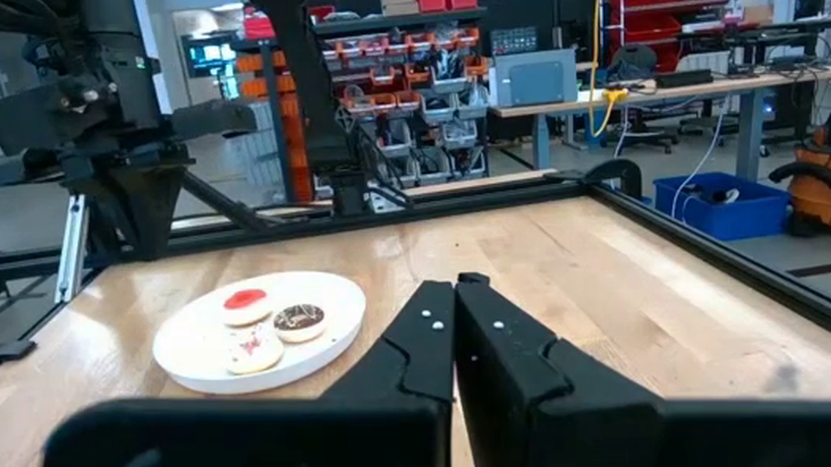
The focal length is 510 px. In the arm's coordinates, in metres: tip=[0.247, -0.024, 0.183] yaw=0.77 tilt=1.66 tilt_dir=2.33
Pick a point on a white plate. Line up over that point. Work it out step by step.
White plate: pixel (189, 344)
Going straight down, the gripper lands: below the image
Gap right in the image ≈ -0.225 m
Gap up in the image ≈ 0.307 m
Image right, in the arm's axes = (cos(yaw), sin(yaw)) = (cos(0.77), sin(0.77)) = (0.718, 0.696)
Image up, in the arm's axes = (-sin(yaw), cos(yaw)) = (-0.696, 0.718)
Move = gap right * image right + gap up * image up = -0.225 * (0.718, 0.696) + 0.307 * (-0.696, 0.718) = (-0.375, 0.064) m
New position = tip + move = (0.247, -0.024) + (-0.375, 0.064) = (-0.128, 0.040) m
Length of the move = sqrt((-0.375)^2 + 0.064^2) = 0.380 m
Lined up already (within 0.02 m)? 0.380 >= 0.02, so no
